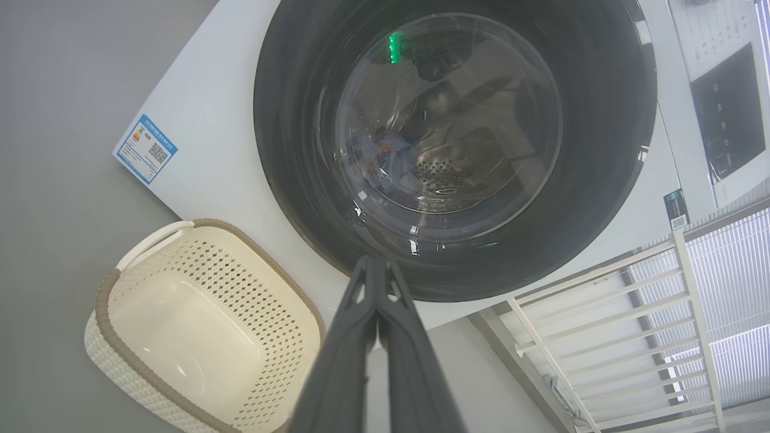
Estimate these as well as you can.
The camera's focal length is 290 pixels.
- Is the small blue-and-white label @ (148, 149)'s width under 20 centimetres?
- Yes
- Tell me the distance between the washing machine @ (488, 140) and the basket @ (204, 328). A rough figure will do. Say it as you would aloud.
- Fifty-two centimetres
